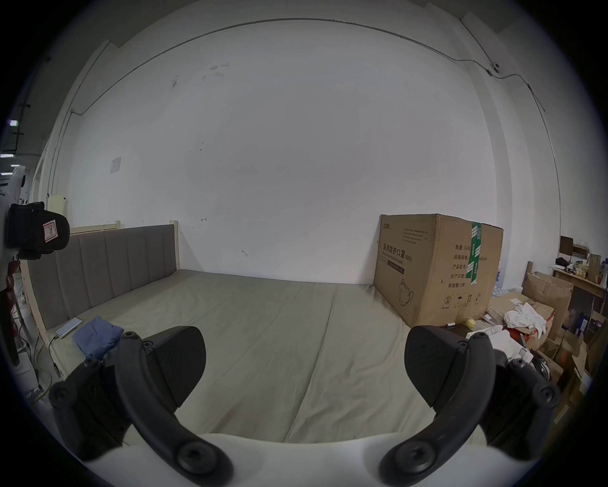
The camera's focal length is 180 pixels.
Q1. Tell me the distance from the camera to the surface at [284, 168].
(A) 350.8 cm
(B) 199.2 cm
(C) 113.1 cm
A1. C

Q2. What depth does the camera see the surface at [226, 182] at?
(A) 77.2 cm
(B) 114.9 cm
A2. B

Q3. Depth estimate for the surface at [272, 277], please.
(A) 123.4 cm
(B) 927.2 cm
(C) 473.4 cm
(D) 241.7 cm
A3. A

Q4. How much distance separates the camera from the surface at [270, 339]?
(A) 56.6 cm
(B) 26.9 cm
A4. A

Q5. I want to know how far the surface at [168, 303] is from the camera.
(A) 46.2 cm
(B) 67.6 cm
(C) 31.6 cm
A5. B

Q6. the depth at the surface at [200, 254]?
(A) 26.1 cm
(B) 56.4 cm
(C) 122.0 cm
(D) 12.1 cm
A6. C

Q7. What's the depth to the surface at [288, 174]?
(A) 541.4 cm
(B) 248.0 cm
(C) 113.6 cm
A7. C

